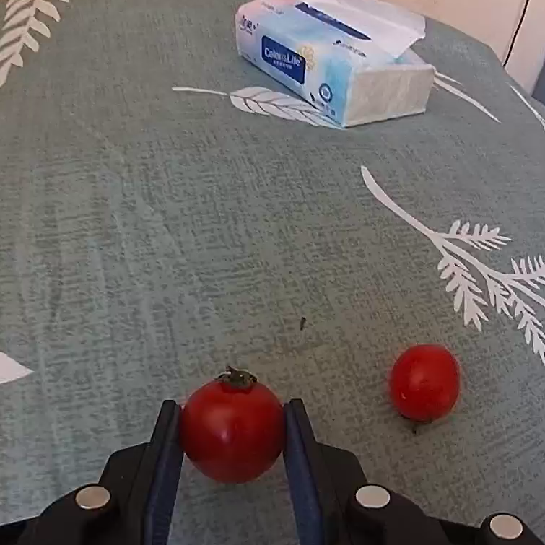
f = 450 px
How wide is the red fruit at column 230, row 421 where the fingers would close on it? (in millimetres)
It's about 28 mm across.
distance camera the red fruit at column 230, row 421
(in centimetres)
Depth: 10.7 cm.
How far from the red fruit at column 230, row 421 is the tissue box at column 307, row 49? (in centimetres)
Approximately 23.3 cm.
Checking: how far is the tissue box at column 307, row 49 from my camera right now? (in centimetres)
About 24.2 cm.
